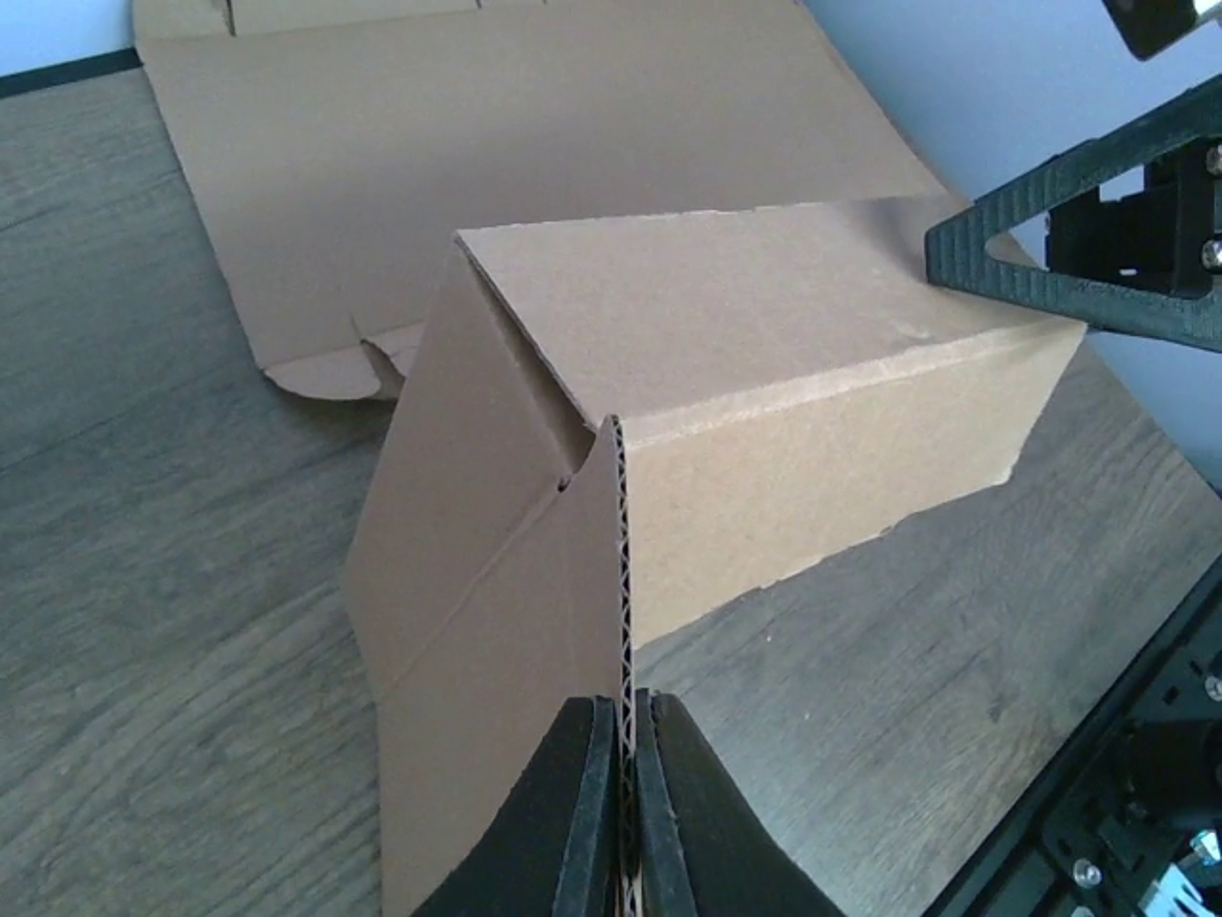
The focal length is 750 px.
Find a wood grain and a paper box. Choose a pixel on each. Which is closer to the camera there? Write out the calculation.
Wood grain: pixel (884, 696), depth ≈ 46.1 cm
Paper box: pixel (659, 411), depth ≈ 13.8 cm
Compare the depths: 13.8 < 46.1
Answer: paper box
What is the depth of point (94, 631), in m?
0.36
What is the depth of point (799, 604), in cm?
46.8
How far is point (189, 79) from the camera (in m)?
0.48
